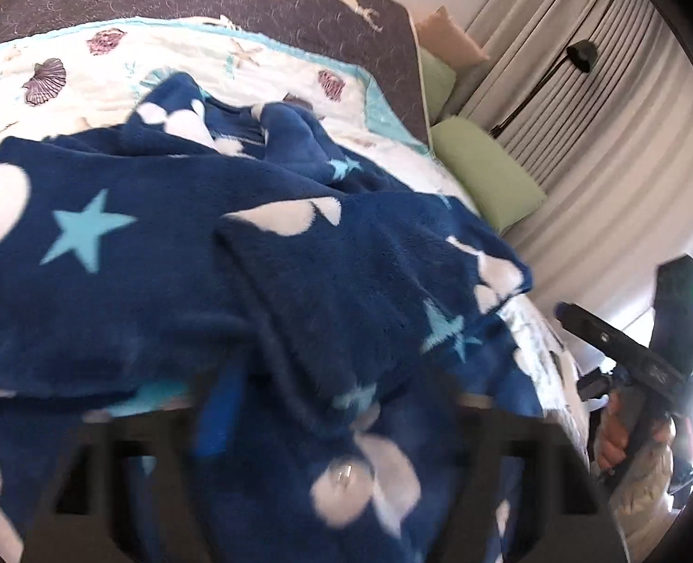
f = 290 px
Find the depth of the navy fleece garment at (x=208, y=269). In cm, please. 11.5 cm
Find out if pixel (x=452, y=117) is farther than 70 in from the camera No
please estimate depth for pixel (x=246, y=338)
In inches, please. 4.2 in
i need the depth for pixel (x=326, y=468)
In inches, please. 3.7 in
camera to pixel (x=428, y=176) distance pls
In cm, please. 53.6 cm
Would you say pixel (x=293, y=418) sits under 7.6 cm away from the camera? No
